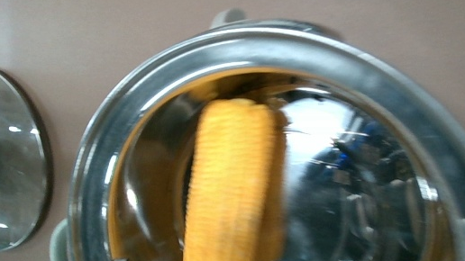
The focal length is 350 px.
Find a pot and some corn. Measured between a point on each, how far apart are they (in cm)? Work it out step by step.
Pot: pixel (402, 104), depth ≈ 16.3 cm
Corn: pixel (226, 222), depth ≈ 21.9 cm
Offset across the image ≈ 11.1 cm
Depth offset = 21.9 - 16.3 = 5.6 cm
Total distance = √(offset across the image² + depth offset²) = √(11.1² + 5.6²) = 12.4 cm
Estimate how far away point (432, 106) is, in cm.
15.9
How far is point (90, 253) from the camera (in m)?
0.219
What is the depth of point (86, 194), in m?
0.214
